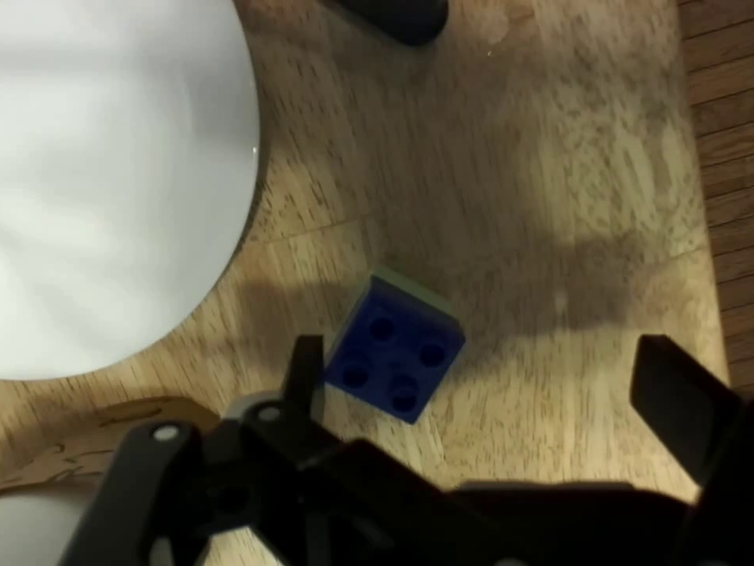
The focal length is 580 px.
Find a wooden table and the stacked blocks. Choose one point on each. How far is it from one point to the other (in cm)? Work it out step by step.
Wooden table: pixel (573, 150), depth ≈ 19.0 cm
Stacked blocks: pixel (396, 350), depth ≈ 17.0 cm
Offset in the image plane ≈ 8.7 cm
Depth offset = 19.0 − 17.0 = 2.0 cm
Total distance = √(offset in the image plane² + depth offset²) = √(8.7² + 2.0²) = 8.9 cm
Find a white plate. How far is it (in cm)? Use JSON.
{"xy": [47, 181], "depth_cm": 19.3}
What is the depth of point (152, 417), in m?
0.205
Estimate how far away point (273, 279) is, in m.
0.207
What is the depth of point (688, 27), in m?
1.025
